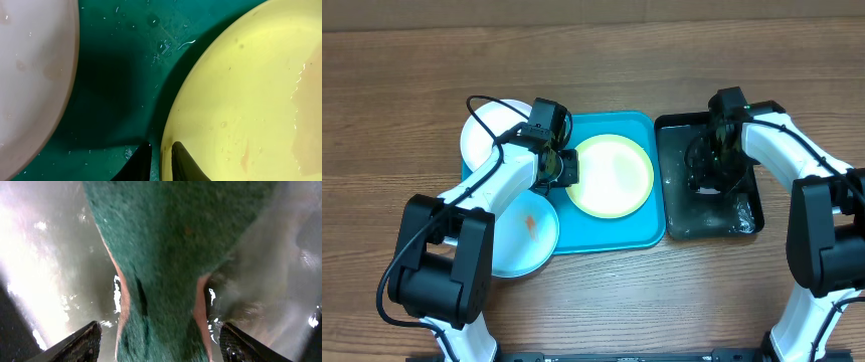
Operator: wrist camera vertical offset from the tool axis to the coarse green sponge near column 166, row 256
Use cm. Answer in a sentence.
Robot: The TCP, moving up or down in the tool frame to center on the coarse green sponge near column 166, row 256, needs to go 4.8 cm up.
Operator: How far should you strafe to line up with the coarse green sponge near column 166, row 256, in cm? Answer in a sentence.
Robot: Measured left/right from the fingertips, the coarse green sponge near column 166, row 256 sits 0.3 cm to the right.
